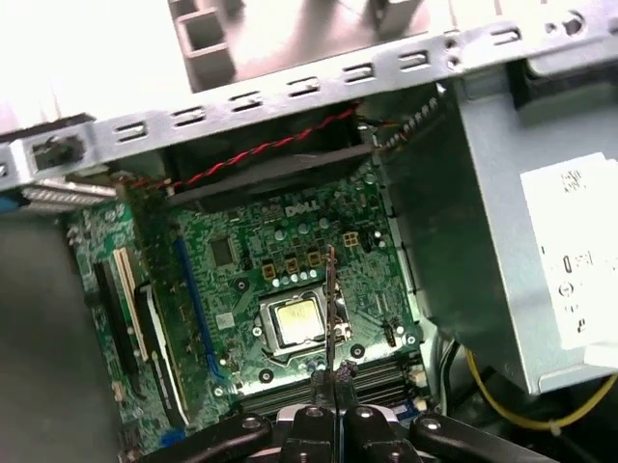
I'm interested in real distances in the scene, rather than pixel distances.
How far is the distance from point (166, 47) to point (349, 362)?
0.294m

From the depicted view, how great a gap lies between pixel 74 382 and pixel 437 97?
0.292 m

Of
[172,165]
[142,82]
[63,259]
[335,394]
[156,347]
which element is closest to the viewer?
[335,394]

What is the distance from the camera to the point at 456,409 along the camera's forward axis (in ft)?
1.044

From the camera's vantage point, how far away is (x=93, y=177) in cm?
17.6

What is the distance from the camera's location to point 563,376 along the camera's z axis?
0.537 feet

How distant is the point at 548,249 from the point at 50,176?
20.3cm

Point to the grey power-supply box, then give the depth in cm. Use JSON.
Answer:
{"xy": [502, 213], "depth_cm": 16.1}

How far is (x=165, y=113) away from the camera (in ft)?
0.462

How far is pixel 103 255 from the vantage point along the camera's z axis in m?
0.297

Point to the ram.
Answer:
(330, 300)

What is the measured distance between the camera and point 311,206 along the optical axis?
11.85 inches

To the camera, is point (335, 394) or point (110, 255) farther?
point (110, 255)

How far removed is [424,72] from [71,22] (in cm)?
30.7

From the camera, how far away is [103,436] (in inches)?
10.93

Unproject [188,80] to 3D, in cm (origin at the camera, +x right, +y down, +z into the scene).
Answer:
(-9.7, -12.7, 31.0)

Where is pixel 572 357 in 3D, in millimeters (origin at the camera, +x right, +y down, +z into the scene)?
(114, 52, 164)

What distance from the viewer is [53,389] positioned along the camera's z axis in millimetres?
244

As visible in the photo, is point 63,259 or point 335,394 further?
point 63,259
